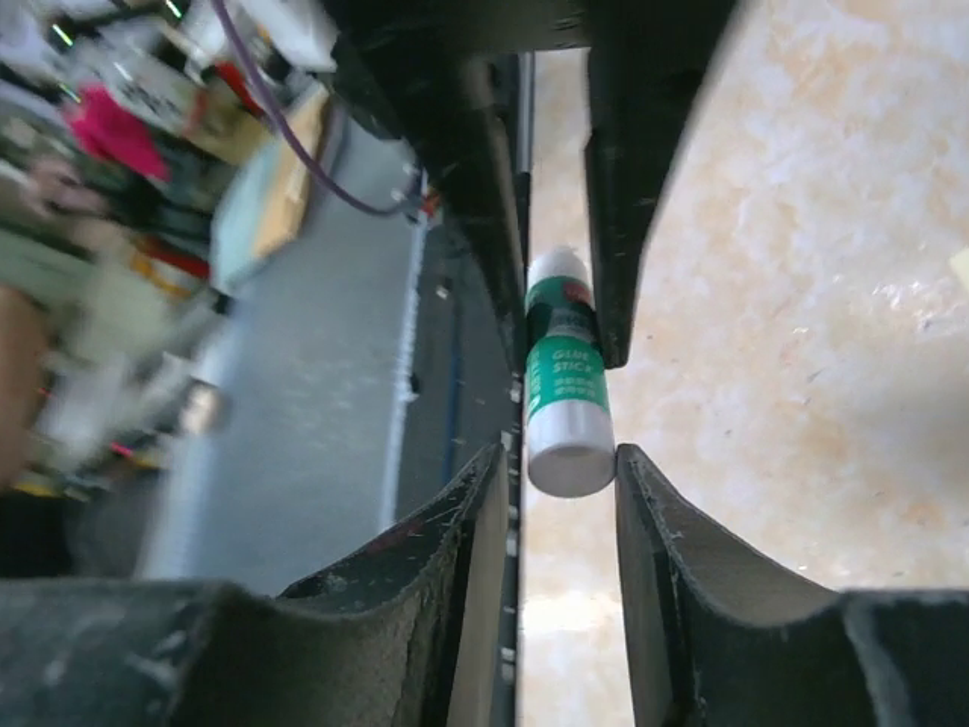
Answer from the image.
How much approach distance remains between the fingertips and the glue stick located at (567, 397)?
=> 8 mm
